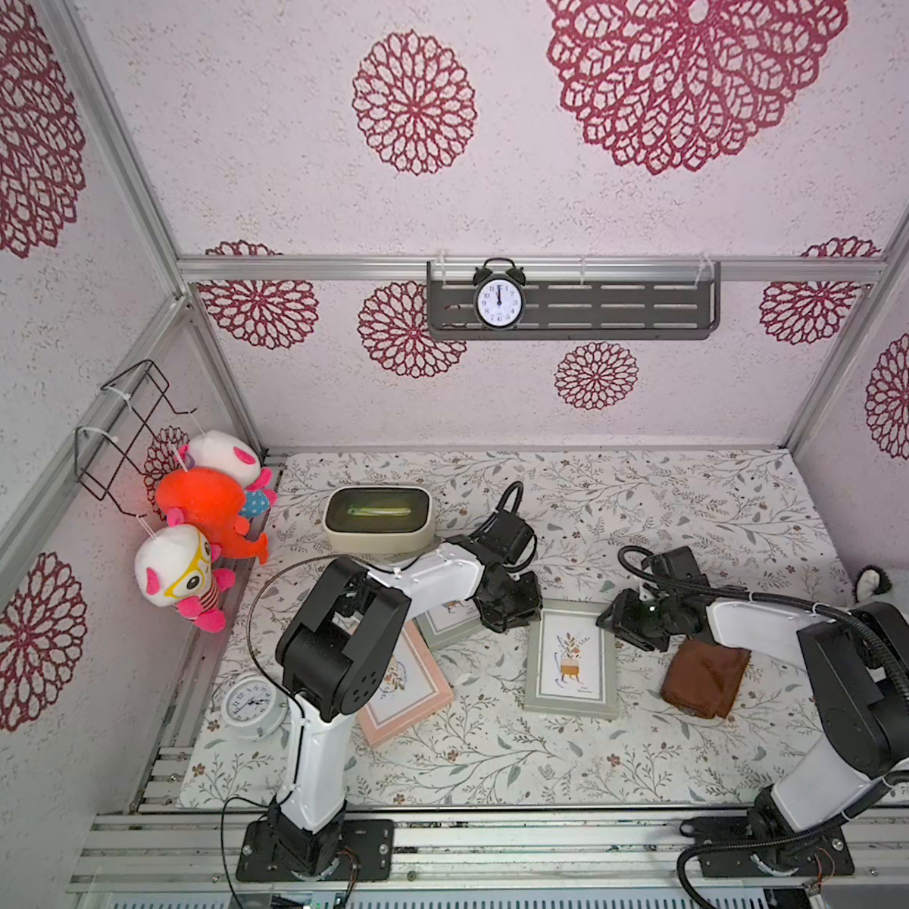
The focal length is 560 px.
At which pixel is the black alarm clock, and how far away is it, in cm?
(498, 298), 91.3 cm
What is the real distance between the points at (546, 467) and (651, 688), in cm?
50.6
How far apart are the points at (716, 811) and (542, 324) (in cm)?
79.5
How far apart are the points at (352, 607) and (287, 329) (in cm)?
68.2
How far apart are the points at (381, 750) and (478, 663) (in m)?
0.20
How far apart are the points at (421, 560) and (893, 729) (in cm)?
47.6
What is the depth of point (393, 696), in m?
0.88
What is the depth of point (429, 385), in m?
1.16
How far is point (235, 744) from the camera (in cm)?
84.6
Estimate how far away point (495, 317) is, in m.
0.92
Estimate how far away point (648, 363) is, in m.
1.13
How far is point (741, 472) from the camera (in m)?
1.21
